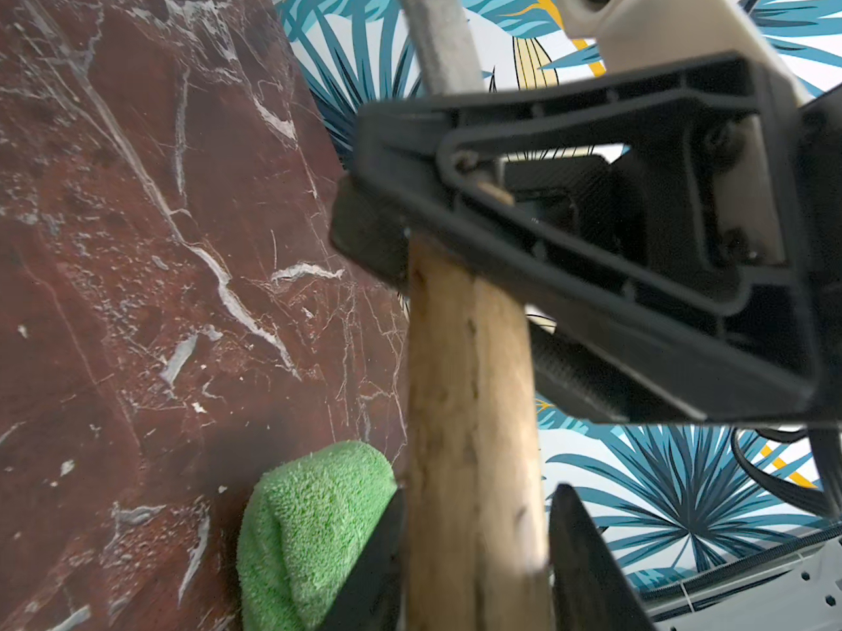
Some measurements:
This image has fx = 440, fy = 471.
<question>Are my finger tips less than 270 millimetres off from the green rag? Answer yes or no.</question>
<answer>yes</answer>
